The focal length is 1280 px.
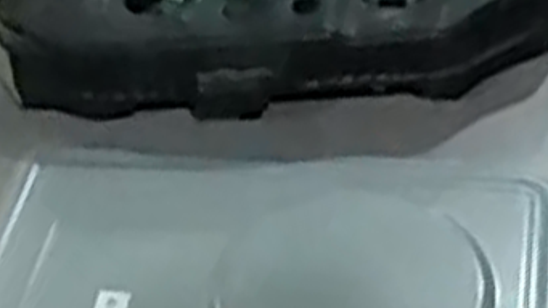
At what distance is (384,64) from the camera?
1.09 m

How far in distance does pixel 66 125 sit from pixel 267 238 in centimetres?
22.2

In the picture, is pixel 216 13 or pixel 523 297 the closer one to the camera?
pixel 523 297

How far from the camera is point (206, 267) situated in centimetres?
98.8

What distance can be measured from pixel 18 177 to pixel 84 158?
5.8 centimetres

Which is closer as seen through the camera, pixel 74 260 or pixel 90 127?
pixel 74 260

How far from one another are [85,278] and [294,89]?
248 mm

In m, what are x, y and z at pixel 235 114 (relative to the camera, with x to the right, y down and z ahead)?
(-0.033, -0.034, 1.107)

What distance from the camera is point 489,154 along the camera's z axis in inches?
41.03

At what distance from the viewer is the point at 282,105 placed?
1.10m

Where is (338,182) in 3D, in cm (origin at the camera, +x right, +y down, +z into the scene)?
(5.1, 2.2, 101.9)

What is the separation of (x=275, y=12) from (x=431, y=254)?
0.25m

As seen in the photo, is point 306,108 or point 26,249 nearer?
point 26,249

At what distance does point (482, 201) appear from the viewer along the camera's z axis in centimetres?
100.8

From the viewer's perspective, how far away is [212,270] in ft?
3.24

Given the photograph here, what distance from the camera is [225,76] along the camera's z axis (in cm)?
108.5

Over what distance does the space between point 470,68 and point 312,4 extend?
0.15 meters

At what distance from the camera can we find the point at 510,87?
112.1cm

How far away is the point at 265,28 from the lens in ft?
3.55

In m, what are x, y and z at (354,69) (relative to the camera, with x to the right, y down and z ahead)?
(0.068, -0.071, 1.089)

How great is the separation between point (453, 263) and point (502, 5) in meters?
0.24
